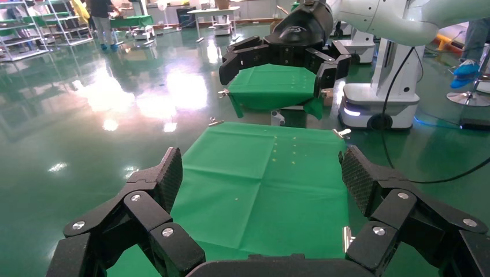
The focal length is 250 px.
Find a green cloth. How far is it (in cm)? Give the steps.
Position in the image: (143, 20)
Opposite edges: (111, 23), (152, 20)
Span in pixels = sqrt((152 - 111)**2 + (23 - 20)**2) = 41 px
Actual span ~ 91.5 cm
Distance from the camera = focal length * actual span / span in pixels = 250 * 91.5 / 41 = 557.9 cm
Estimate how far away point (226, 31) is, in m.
6.50
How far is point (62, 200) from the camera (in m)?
1.74
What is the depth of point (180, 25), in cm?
706.8
